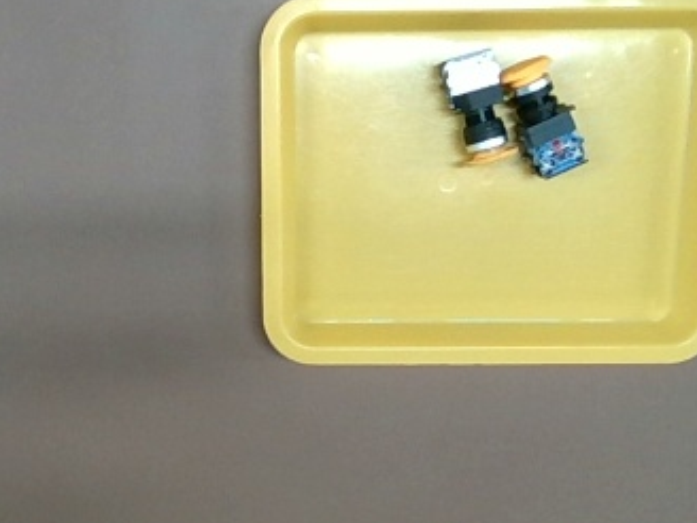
> please estimate depth for the spot at 5,100
Options: 18 cm | 58 cm | 27 cm | 39 cm
58 cm
> If I'm looking through this camera, how far away is the spot at 606,251?
Options: 98 cm | 64 cm
64 cm
> Tell me if the spot at 668,188 is nearer to the camera than 100 cm.
Options: Yes | No
Yes
> What's the z-distance of the spot at 185,3 from the camera?
Options: 39 cm | 58 cm
58 cm
> Find the depth of the spot at 604,190.
Options: 41 cm | 63 cm
63 cm
> Tell me how far into the scene the spot at 290,205 sits, measured from the camera.
Options: 60 cm | 88 cm
60 cm
